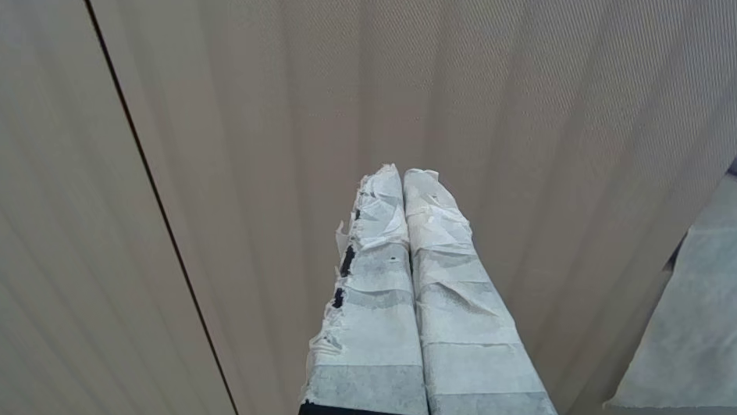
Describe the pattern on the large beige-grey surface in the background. Broad parallel ribs or stripes
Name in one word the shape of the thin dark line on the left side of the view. Straight
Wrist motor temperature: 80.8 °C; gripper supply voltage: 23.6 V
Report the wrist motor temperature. 80.8 °C
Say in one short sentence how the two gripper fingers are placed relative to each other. The two gripper fingers are right next to each other.
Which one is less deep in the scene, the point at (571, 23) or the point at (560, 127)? the point at (571, 23)
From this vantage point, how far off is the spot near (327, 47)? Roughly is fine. 29 cm
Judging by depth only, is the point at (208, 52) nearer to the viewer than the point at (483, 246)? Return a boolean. true
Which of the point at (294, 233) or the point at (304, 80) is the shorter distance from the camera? the point at (304, 80)
